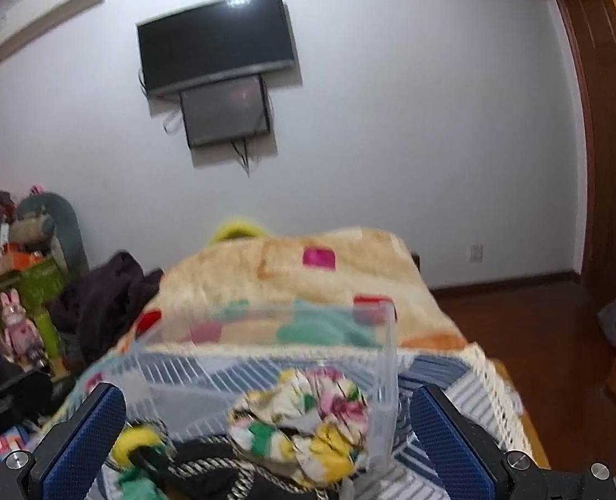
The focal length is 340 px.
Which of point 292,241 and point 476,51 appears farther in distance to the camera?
point 476,51

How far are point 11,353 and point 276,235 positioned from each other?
1290mm

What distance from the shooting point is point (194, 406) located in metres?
0.233

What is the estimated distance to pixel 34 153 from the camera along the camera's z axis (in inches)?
56.82

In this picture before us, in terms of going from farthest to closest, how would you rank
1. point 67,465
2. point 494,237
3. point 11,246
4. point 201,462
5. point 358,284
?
1. point 494,237
2. point 11,246
3. point 358,284
4. point 201,462
5. point 67,465

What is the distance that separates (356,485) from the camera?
8.13 inches

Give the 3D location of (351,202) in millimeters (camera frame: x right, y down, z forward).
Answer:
(211, -233, 1632)

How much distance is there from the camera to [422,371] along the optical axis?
331 mm

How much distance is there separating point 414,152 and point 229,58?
0.971 metres

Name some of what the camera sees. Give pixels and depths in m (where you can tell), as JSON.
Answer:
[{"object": "floral scrunchie", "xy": [304, 425], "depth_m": 0.185}, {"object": "clear plastic box", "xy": [276, 353]}]

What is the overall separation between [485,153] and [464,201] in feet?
0.954

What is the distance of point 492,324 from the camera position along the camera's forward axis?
4.871ft

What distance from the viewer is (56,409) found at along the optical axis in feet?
1.827

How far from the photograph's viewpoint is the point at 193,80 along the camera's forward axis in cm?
137.4

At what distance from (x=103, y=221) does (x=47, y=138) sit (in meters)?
0.635

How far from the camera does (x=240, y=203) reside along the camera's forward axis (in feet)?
5.297

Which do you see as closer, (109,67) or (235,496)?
(235,496)

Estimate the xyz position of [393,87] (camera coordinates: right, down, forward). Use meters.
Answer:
(0.426, -0.791, 1.481)
